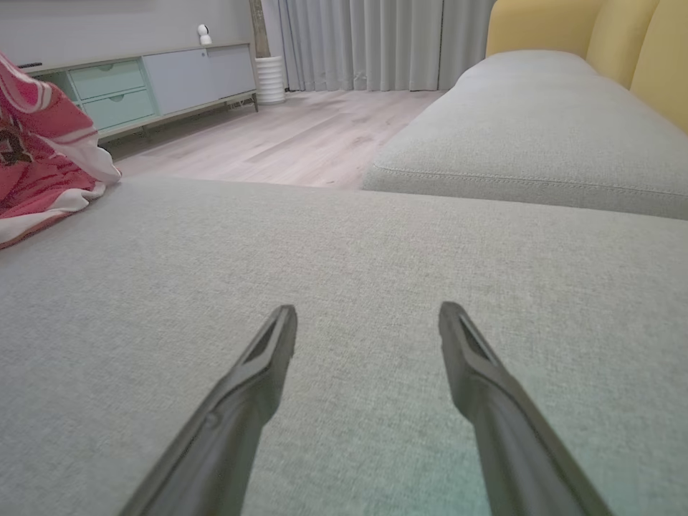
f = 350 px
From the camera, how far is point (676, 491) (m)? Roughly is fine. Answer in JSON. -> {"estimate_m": 0.11}
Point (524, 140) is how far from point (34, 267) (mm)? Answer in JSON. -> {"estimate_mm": 635}
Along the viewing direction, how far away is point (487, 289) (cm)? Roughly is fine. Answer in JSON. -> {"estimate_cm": 21}
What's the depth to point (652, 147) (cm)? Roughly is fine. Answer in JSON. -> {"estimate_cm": 51}
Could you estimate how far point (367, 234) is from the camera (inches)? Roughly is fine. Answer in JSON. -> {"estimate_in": 11}
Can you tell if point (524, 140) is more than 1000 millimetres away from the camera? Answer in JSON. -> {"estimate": false}
